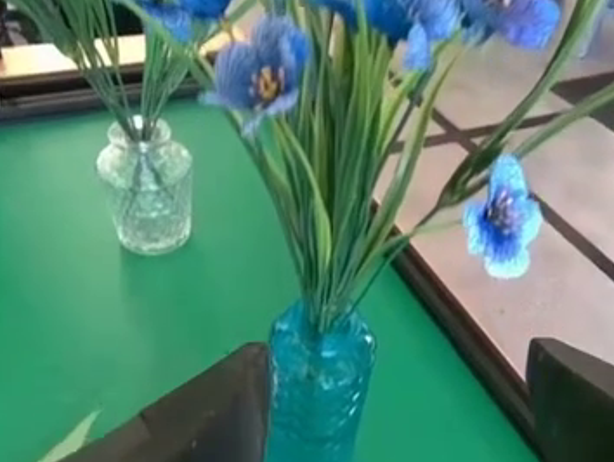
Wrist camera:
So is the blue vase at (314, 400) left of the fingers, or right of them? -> left
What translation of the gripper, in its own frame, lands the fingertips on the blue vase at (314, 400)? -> left 2.1 cm; down 9.8 cm; forward 13.8 cm
